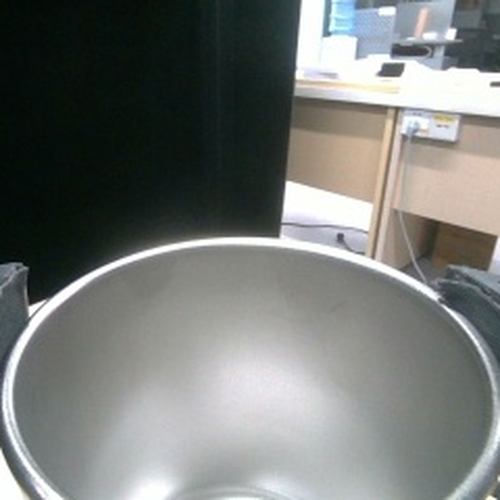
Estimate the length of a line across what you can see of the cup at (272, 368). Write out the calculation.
Actual span ≈ 8.5 cm
Endpoints: (7, 368), (498, 368)
Span in pixels = 498 - 7 = 491 px
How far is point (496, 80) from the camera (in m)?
1.451
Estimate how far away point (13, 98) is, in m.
1.002
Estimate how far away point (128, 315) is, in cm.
11.4
